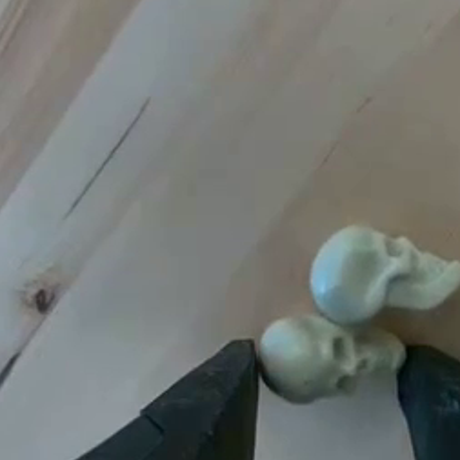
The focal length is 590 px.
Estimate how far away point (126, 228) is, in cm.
10.8
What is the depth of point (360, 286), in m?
0.095
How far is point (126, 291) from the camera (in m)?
0.111
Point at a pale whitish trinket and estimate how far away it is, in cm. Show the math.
Position in the image: (375, 273)
Opposite edges: (312, 264), (444, 300)
Size in the image = √((444 - 312)² + (300 - 264)²) = 137 px
Actual size ≈ 2.2 cm
Distance = focal length · actual size / size in the image = 590 · 2.2 / 137 = 9.5 cm
